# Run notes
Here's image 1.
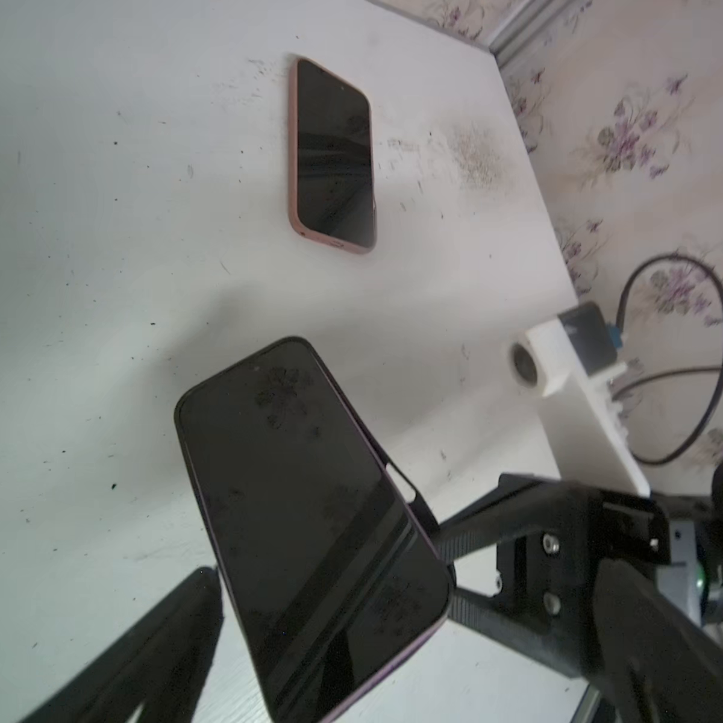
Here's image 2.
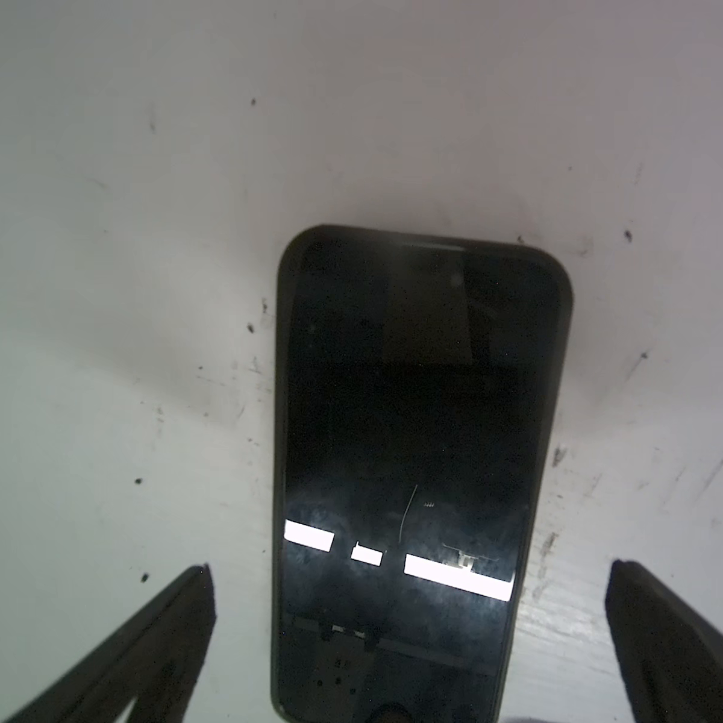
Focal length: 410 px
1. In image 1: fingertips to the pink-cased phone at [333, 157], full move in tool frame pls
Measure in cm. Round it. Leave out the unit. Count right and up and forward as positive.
-6, 7, 31
